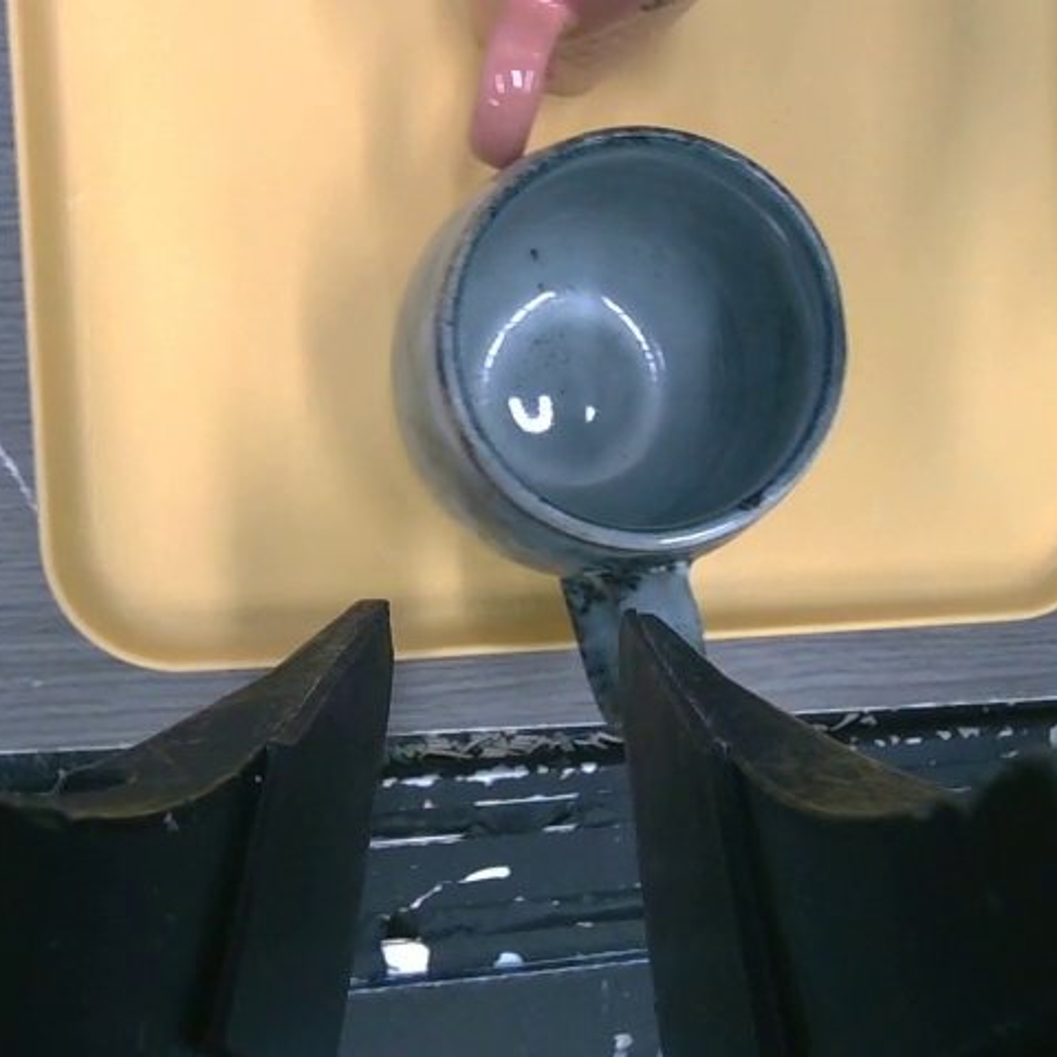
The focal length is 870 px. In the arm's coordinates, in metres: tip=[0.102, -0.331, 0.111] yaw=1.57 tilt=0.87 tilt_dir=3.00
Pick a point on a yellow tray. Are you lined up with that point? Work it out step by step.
Yellow tray: pixel (241, 166)
Spot straight below the gripper: (447, 582)
Gap right in the image ≈ -0.056 m
Gap up in the image ≈ 0.113 m
Image right, in the arm's axes = (cos(yaw), sin(yaw)) = (cos(1.57), sin(1.57)) = (0.001, 1.000)
Image up, in the arm's axes = (-sin(yaw), cos(yaw)) = (-1.000, 0.001)
Move = gap right × image right + gap up × image up = -0.056 × (0.001, 1.000) + 0.113 × (-1.000, 0.001) = (-0.113, -0.056) m
New position = tip + move = (0.102, -0.331) + (-0.113, -0.056) = (-0.011, -0.387) m
Length of the move = √((-0.113)² + (-0.056)²) = 0.126 m
Lined up (within 0.02 m)? 0.126 ≥ 0.02, so no
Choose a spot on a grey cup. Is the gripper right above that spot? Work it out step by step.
Grey cup: pixel (624, 324)
Spot straight below the gripper: (447, 582)
Gap right in the image ≈ 0.048 m
Gap up in the image ≈ 0.072 m
Image right, in the arm's axes = (cos(yaw), sin(yaw)) = (cos(1.57), sin(1.57)) = (0.001, 1.000)
Image up, in the arm's axes = (-sin(yaw), cos(yaw)) = (-1.000, 0.001)
Move = gap right × image right + gap up × image up = 0.048 × (0.001, 1.000) + 0.072 × (-1.000, 0.001) = (-0.072, 0.048) m
New position = tip + move = (0.102, -0.331) + (-0.072, 0.048) = (0.030, -0.283) m
Length of the move = √((-0.072)² + 0.048²) = 0.087 m
Lined up (within 0.02 m)? 0.087 ≥ 0.02, so no
